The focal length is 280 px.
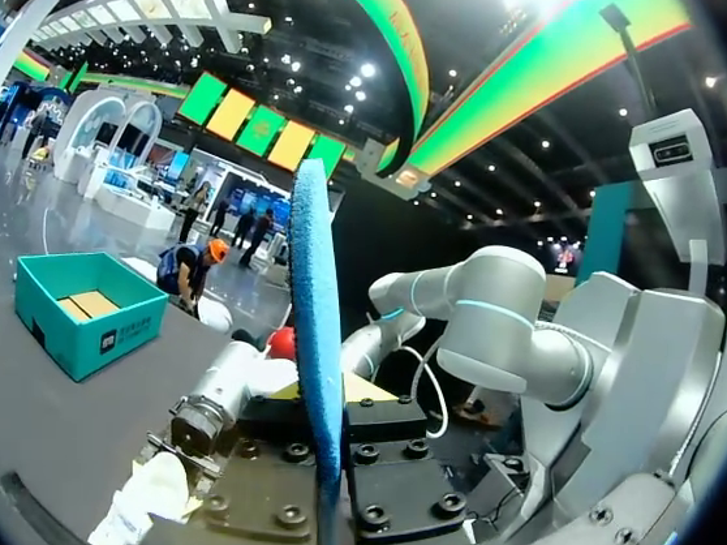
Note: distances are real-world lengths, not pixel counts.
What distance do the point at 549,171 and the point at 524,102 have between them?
120.80 inches

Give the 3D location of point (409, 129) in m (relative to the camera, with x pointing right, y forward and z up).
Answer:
(1.064, 5.460, 3.130)

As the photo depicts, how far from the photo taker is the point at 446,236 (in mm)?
2388

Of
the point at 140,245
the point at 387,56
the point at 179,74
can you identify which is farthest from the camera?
the point at 179,74

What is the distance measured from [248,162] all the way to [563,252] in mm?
9526

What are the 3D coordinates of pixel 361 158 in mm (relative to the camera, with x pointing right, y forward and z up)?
(-21, 7086, 3103)

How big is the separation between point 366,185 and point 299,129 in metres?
5.669

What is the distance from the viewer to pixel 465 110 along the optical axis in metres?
4.185

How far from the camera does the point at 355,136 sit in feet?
23.283

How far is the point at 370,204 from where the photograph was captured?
2.254 m

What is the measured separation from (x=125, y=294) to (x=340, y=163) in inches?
283.27

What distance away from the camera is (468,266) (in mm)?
364

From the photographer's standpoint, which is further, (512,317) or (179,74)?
(179,74)

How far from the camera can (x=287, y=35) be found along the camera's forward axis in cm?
413.4

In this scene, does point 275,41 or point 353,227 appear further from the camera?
point 275,41

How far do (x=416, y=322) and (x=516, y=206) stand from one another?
8.169 meters

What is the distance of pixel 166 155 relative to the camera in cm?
539.7

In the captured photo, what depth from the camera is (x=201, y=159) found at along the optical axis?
238.35 inches

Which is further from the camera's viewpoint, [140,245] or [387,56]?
[387,56]

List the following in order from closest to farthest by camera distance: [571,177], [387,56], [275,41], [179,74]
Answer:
[387,56]
[275,41]
[571,177]
[179,74]

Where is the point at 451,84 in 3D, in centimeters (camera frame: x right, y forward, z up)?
(185.4, 442.4, 377.1)

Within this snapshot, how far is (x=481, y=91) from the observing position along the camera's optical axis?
353.0cm

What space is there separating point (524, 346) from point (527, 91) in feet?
14.156
